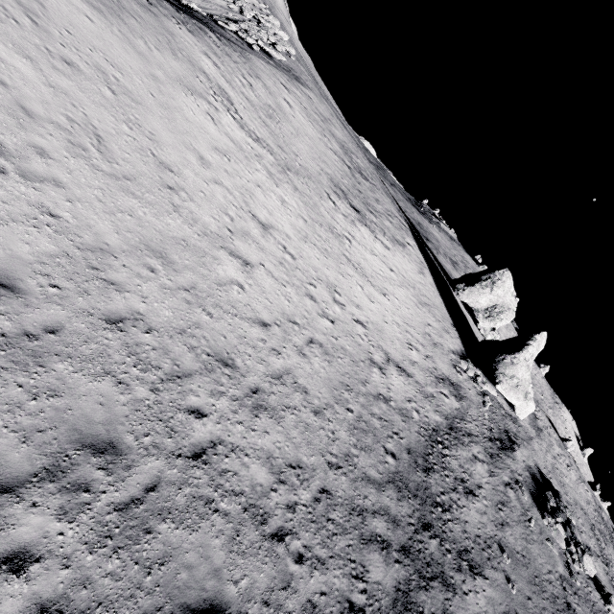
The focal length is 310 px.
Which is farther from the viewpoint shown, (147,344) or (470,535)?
(470,535)

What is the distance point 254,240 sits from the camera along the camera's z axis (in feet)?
46.6

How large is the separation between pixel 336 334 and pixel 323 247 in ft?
19.7

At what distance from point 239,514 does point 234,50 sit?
2719cm

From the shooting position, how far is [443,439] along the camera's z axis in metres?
17.7

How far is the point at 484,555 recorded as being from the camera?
14445 mm

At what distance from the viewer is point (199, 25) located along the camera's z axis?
19.0 m

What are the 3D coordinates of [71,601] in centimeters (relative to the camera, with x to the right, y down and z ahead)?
(-395, 493, 515)

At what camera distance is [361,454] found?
12789mm

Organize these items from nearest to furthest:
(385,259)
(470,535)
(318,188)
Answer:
(470,535)
(318,188)
(385,259)

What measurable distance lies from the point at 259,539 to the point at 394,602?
18.8 ft

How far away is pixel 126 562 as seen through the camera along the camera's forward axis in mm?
5910

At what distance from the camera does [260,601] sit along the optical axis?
739 cm

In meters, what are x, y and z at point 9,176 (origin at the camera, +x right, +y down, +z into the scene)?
(-7.18, -3.15, 7.39)

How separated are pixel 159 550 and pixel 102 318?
540 cm

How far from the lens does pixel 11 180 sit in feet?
24.2

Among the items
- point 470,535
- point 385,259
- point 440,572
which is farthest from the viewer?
point 385,259

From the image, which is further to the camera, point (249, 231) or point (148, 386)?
point (249, 231)

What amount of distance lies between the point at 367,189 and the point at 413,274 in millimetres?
10203

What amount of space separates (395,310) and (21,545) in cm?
2088

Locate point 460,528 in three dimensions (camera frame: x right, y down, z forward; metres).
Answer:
(7.27, 10.44, 14.50)

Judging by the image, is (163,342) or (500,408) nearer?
(163,342)

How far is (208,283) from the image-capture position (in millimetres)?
11070
